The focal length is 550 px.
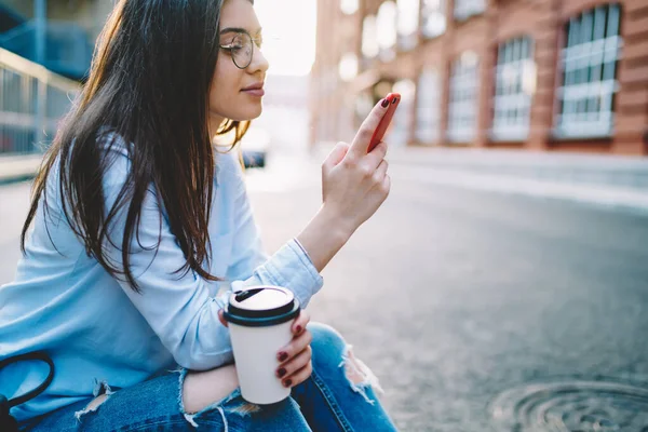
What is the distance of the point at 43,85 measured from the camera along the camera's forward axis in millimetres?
10258

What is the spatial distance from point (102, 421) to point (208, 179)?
59 centimetres

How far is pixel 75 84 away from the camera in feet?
47.8

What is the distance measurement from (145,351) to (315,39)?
1587 inches

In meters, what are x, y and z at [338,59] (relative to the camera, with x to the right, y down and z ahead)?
(0.93, -9.90, 34.81)

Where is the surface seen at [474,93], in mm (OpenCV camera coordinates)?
(4626, -3764, 16844)

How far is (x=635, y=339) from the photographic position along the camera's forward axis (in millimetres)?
3254

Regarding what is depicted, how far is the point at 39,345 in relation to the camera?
1215 mm

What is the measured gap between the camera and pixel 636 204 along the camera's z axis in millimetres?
9555

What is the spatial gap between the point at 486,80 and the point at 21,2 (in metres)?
15.3

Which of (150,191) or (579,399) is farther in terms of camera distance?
(579,399)

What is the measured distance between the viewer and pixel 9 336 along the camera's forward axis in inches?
49.4

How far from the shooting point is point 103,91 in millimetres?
1271

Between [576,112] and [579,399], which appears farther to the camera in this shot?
[576,112]

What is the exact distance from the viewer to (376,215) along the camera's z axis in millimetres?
9102

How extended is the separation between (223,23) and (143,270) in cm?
62

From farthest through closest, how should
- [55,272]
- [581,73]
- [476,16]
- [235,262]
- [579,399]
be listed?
[476,16]
[581,73]
[579,399]
[235,262]
[55,272]

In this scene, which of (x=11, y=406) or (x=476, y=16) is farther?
(x=476, y=16)

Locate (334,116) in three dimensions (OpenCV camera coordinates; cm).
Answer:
(66, -641, 3522)

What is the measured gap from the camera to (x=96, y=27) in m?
19.7

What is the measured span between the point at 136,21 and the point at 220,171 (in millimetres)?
485

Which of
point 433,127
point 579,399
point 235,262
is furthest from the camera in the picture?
point 433,127

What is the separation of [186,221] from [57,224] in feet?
0.92
